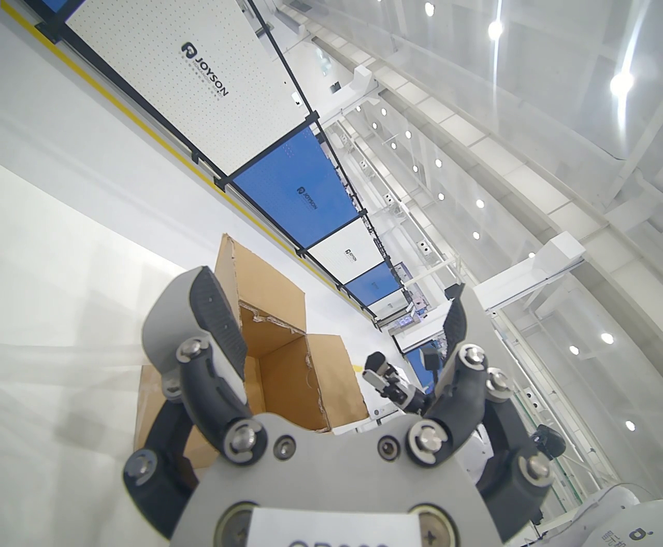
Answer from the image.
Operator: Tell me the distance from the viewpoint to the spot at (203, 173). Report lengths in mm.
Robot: 2272 mm
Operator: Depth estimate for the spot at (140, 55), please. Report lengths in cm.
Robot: 154.5 cm
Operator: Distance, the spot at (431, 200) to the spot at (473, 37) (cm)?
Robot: 397.6 cm
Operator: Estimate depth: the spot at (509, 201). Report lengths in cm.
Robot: 550.4 cm
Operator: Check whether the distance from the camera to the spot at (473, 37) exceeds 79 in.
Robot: Yep
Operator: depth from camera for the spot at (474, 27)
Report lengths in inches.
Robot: 163.7 in
